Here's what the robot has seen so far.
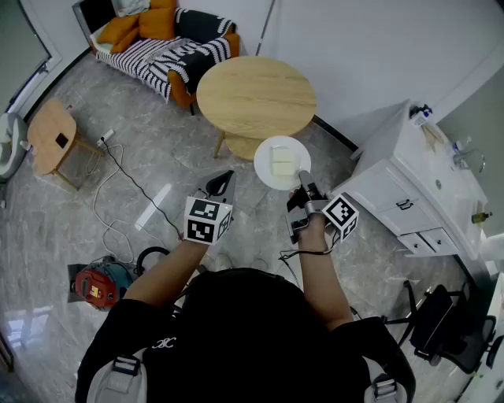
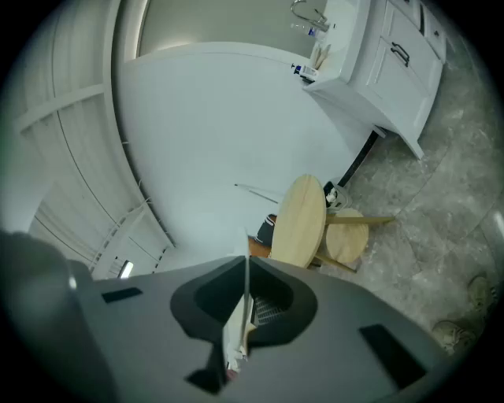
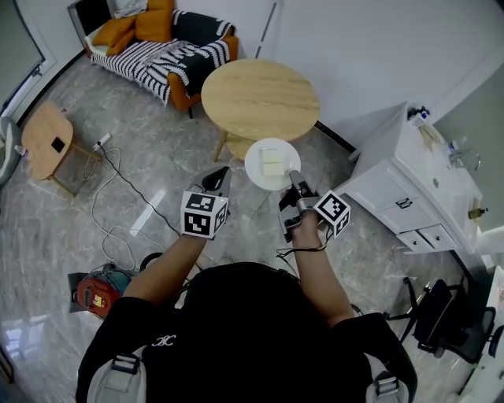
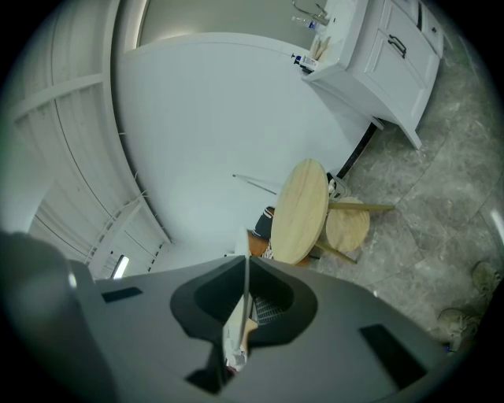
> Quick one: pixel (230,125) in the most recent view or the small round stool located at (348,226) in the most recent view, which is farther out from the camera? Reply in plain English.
Pixel (230,125) in the most recent view sits farther back.
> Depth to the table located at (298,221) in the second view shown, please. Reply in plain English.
550 mm, roughly.
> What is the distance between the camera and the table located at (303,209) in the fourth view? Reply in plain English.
Around 495 mm.
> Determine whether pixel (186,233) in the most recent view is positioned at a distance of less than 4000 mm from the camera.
yes
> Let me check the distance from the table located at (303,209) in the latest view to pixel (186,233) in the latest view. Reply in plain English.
~2787 mm
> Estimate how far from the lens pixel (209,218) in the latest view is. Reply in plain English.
It's roughly 1921 mm from the lens.
